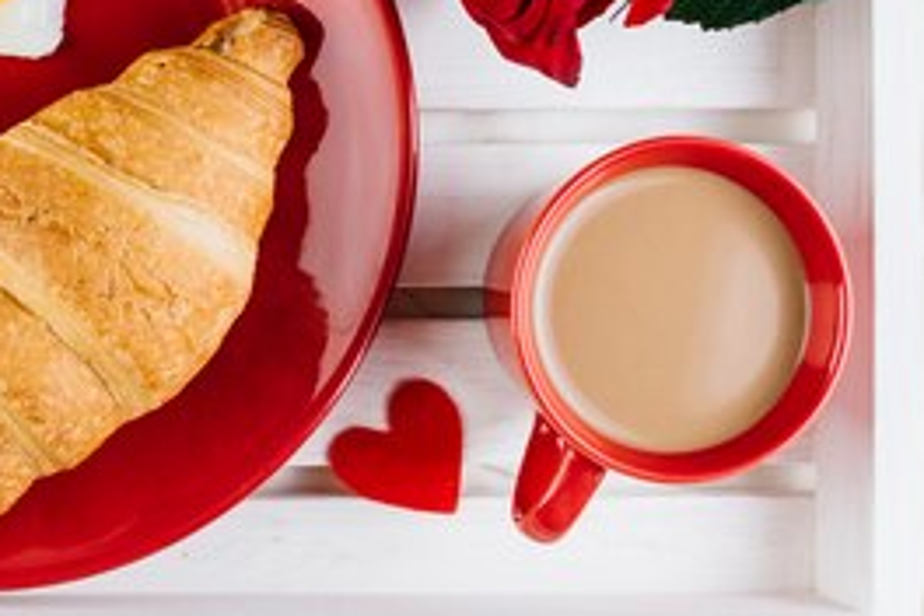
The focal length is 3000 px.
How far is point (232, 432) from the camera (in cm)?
74.4
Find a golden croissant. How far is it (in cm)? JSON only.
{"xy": [82, 278], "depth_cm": 71.1}
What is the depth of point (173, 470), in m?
0.746
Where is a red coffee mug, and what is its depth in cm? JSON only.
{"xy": [561, 425], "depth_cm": 70.7}
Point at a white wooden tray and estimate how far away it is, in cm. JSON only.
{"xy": [183, 596], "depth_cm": 76.3}
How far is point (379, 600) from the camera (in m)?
0.760
